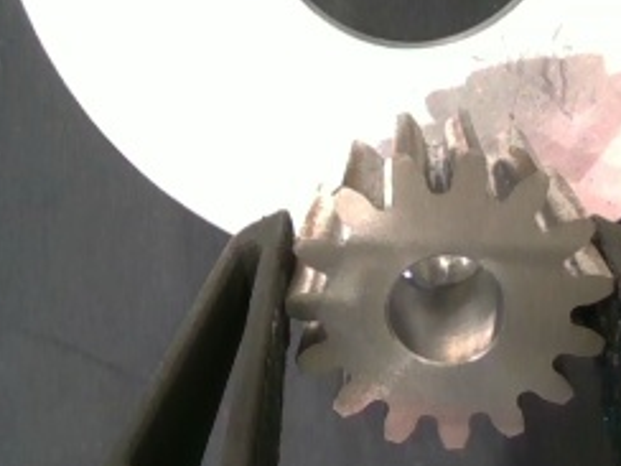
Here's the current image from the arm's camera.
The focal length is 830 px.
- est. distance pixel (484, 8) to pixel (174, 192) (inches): 2.7
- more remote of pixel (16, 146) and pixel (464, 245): pixel (16, 146)
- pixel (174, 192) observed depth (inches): 6.5
